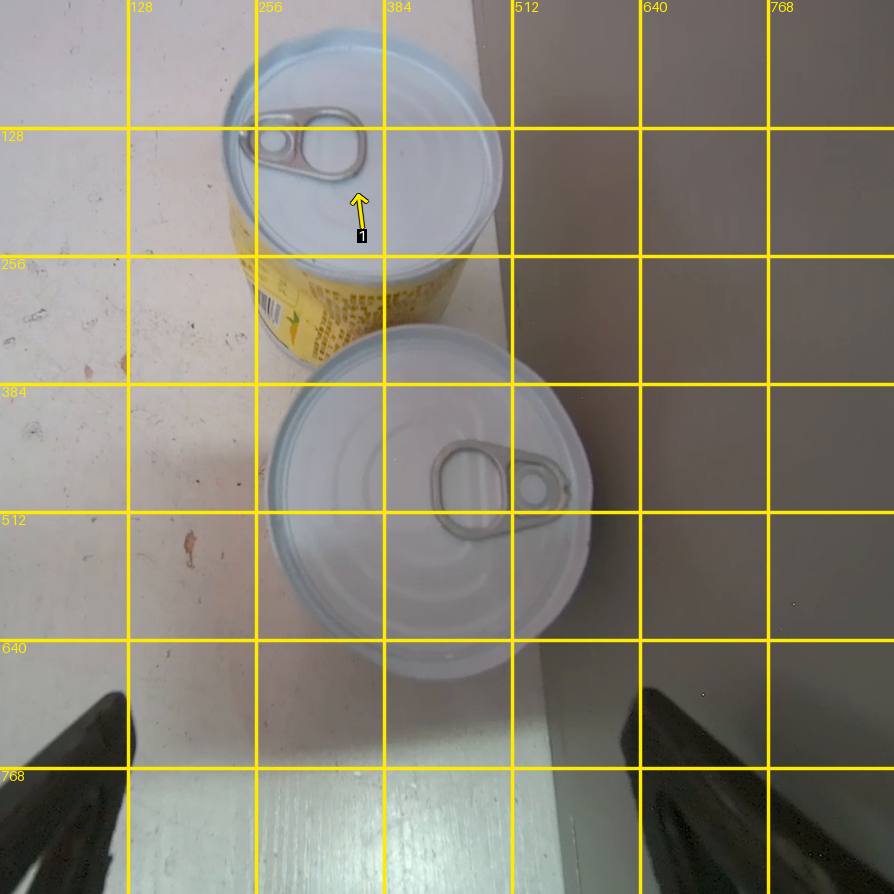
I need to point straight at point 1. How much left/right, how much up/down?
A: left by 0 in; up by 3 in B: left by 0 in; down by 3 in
A
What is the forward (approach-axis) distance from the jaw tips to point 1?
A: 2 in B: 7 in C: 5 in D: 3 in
D
